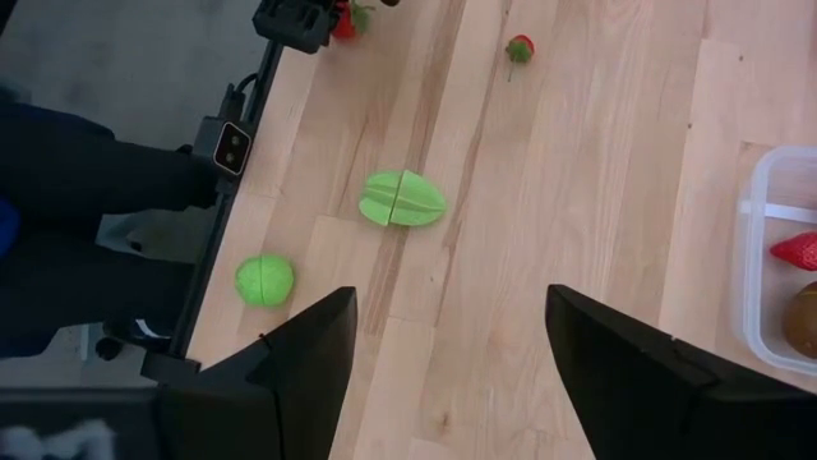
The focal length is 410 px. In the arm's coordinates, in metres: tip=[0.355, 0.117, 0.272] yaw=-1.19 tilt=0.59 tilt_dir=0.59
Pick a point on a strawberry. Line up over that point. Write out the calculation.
Strawberry: at (795, 249)
Spot straight below the gripper: (463, 318)
Gap right in the image ≈ 0.272 m
Gap up in the image ≈ 0.054 m
Image right, in the arm's axes = (cos(yaw), sin(yaw)) = (cos(-1.19), sin(-1.19)) = (0.372, -0.928)
Image up, in the arm's axes = (-sin(yaw), cos(yaw)) = (0.928, 0.372)
Move = gap right * image right + gap up * image up = 0.272 * (0.372, -0.928) + 0.054 * (0.928, 0.372) = (0.151, -0.232) m
Goal = tip + move = (0.355, 0.117) + (0.151, -0.232) = (0.506, -0.115) m
Distance to move = sqrt(0.151^2 + (-0.232)^2) = 0.277 m
Lined up already (within 0.02 m)? 0.277 >= 0.02, so no
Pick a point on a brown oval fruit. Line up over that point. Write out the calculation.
Brown oval fruit: at (801, 311)
Spot straight below the gripper: (463, 318)
Gap right in the image ≈ 0.260 m
Gap up in the image ≈ 0.005 m
Image right, in the arm's axes = (cos(yaw), sin(yaw)) = (cos(-1.19), sin(-1.19)) = (0.372, -0.928)
Image up, in the arm's axes = (-sin(yaw), cos(yaw)) = (0.928, 0.372)
Move = gap right * image right + gap up * image up = 0.260 * (0.372, -0.928) + 0.005 * (0.928, 0.372) = (0.101, -0.239) m
Goal = tip + move = (0.355, 0.117) + (0.101, -0.239) = (0.456, -0.122) m
Distance to move = sqrt(0.101^2 + (-0.239)^2) = 0.259 m
Lined up already (within 0.02 m)? 0.259 >= 0.02, so no
